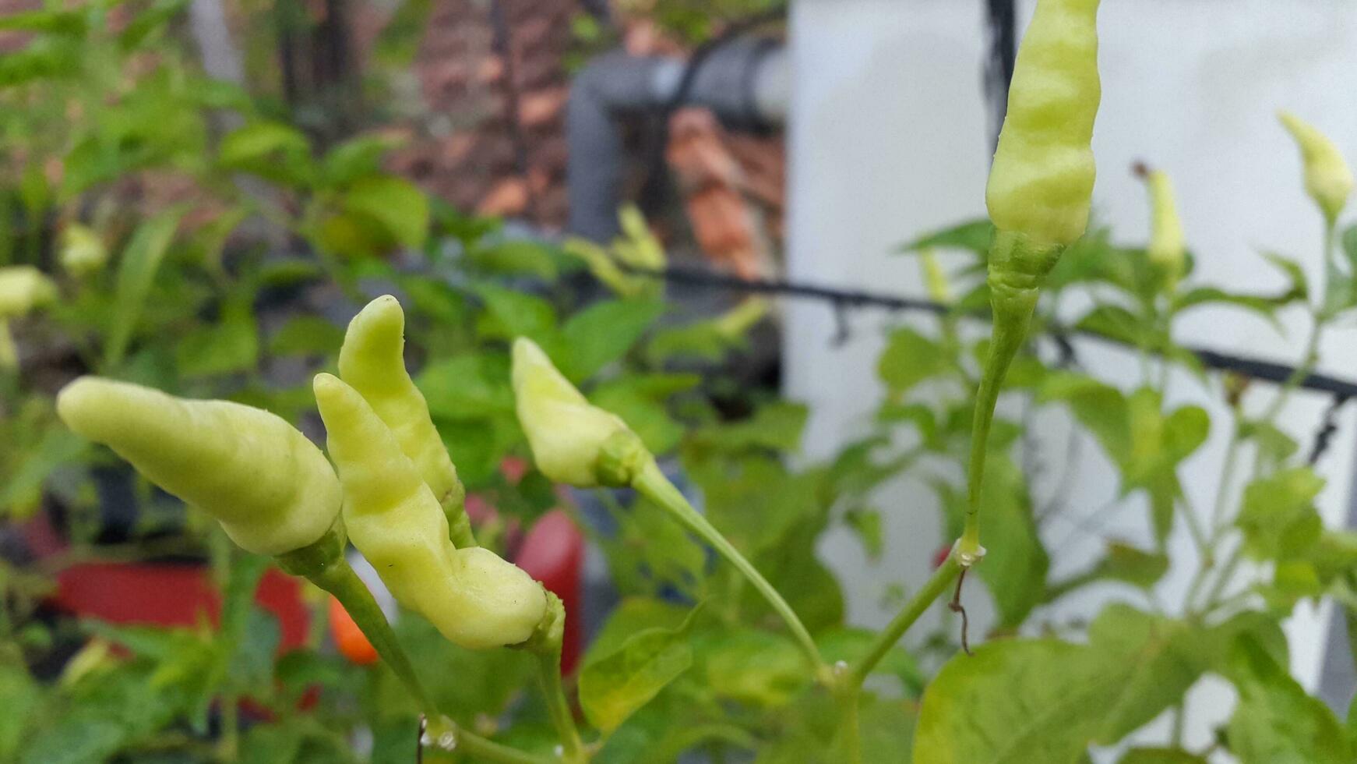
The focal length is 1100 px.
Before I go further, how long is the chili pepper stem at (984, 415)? Probably 3.3 cm.
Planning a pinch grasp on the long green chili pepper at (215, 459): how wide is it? I'd say 1.1 cm.
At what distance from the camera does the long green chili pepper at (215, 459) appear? The camera is 10.6 cm from the long green chili pepper at (215, 459).
